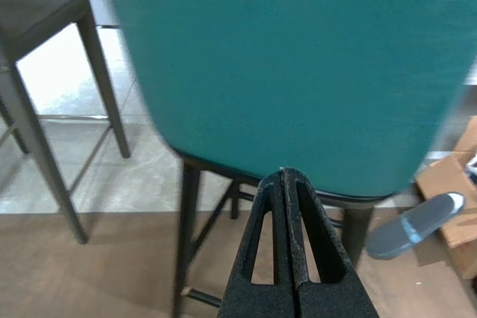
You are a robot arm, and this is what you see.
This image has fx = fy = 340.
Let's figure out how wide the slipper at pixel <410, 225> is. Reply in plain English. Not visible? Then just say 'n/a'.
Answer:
3.7 inches, roughly.
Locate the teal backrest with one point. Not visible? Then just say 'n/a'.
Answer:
<296, 85>
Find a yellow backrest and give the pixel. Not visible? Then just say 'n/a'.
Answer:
n/a
